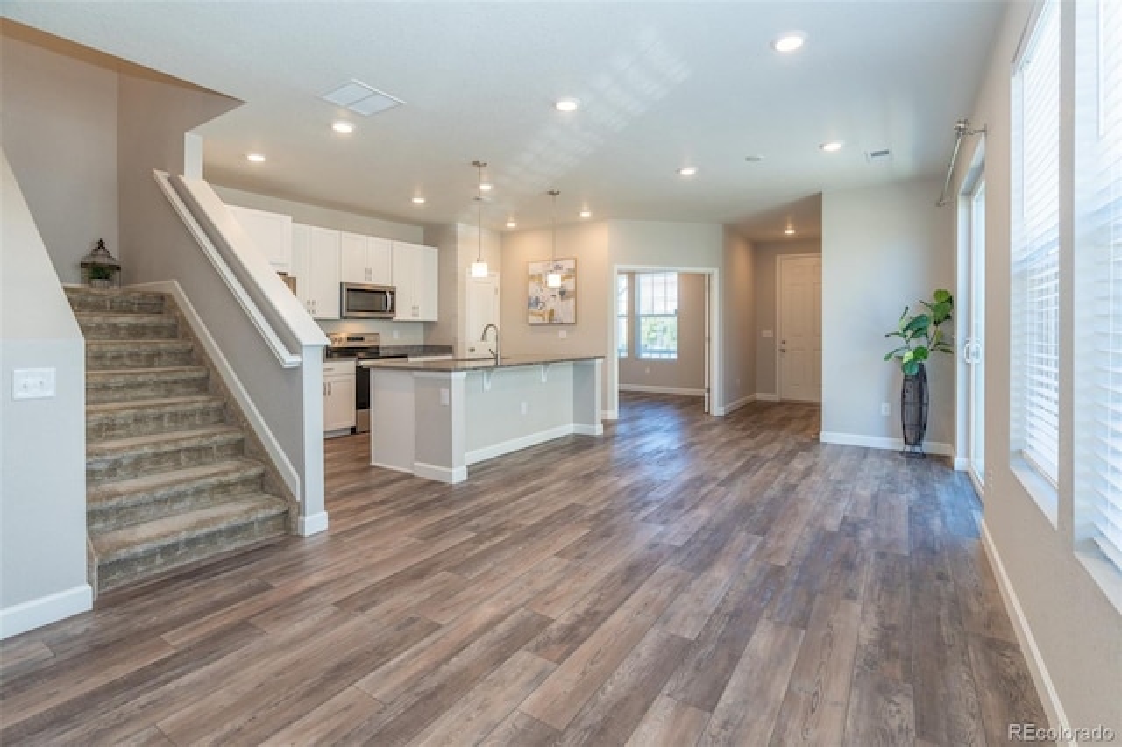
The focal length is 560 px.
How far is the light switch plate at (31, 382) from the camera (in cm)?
228.9
